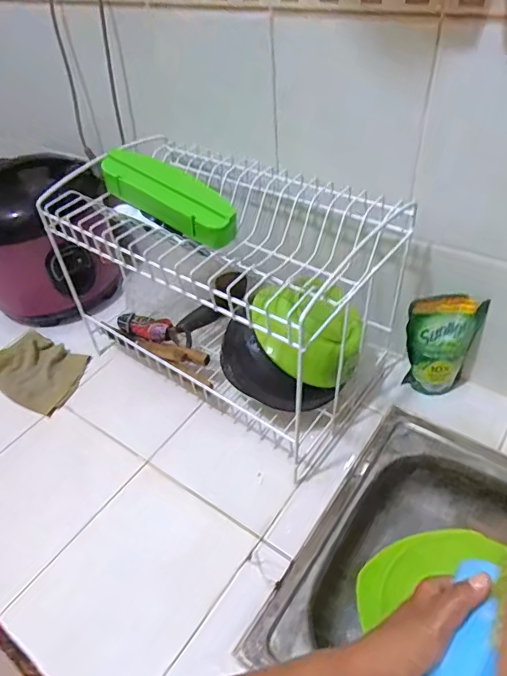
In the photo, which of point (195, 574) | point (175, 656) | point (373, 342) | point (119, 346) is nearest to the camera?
point (175, 656)

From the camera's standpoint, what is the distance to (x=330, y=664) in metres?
0.35

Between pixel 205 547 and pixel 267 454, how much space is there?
15.8 cm

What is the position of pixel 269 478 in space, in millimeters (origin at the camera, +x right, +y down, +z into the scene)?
(23, 199, 684)

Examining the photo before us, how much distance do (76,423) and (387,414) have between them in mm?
481

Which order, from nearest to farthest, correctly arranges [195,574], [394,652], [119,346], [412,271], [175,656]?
[394,652] → [175,656] → [195,574] → [412,271] → [119,346]

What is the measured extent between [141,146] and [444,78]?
46.1 cm

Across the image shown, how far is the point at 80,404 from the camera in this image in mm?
780

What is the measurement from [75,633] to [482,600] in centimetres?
42.1

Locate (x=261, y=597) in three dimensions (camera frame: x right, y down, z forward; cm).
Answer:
(0.9, 29.3, 54.5)

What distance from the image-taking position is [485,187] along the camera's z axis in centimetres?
56.6

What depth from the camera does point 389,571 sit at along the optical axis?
632 mm

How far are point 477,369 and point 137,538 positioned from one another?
1.769 feet

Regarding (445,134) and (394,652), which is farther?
(445,134)

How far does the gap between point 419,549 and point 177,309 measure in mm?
557

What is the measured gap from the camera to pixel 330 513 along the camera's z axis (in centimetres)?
61.0

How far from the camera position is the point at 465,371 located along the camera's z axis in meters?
0.73

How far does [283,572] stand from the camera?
56.4 cm

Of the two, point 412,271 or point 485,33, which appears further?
point 412,271

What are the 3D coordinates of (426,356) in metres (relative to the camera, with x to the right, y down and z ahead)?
(0.245, 0.026, 0.686)

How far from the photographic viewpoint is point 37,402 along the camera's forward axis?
2.610 ft

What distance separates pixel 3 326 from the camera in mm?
1106

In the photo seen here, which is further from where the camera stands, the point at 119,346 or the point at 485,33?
the point at 119,346
